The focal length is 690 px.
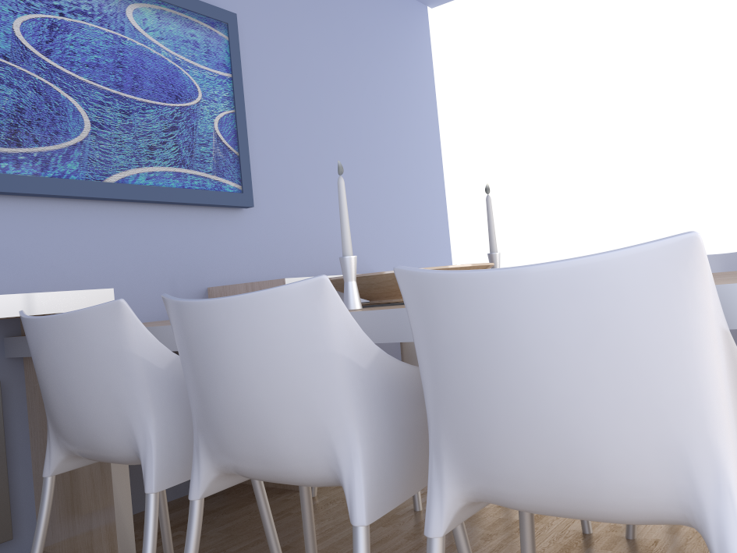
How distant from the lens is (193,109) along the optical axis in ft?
9.65

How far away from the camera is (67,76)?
2.48m

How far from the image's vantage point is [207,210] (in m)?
3.05

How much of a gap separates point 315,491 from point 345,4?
2.78 metres

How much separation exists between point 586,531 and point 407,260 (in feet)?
8.15

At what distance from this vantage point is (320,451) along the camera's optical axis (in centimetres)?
121

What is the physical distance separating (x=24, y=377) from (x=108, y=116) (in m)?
1.00

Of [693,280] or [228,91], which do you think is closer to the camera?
[693,280]

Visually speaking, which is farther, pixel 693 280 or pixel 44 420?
pixel 44 420

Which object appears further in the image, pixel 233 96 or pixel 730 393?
pixel 233 96

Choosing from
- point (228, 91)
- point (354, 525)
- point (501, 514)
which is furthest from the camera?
point (228, 91)

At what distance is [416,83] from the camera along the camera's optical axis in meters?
4.59

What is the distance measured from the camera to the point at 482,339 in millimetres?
942

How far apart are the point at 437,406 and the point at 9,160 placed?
1.88 meters

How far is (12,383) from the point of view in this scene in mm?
2302

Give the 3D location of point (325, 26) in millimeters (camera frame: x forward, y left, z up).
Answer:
(3853, 239, 1397)

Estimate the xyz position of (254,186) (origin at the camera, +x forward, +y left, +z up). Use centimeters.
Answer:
(329, 54, 43)

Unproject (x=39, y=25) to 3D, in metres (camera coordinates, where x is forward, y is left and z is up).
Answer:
(2.41, 1.15, 0.88)

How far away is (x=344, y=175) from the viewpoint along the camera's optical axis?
12.7 feet

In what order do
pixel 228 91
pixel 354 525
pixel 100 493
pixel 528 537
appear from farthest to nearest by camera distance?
1. pixel 228 91
2. pixel 100 493
3. pixel 528 537
4. pixel 354 525

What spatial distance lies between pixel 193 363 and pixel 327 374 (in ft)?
1.00

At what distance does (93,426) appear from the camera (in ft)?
5.16

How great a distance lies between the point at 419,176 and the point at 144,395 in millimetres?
3232
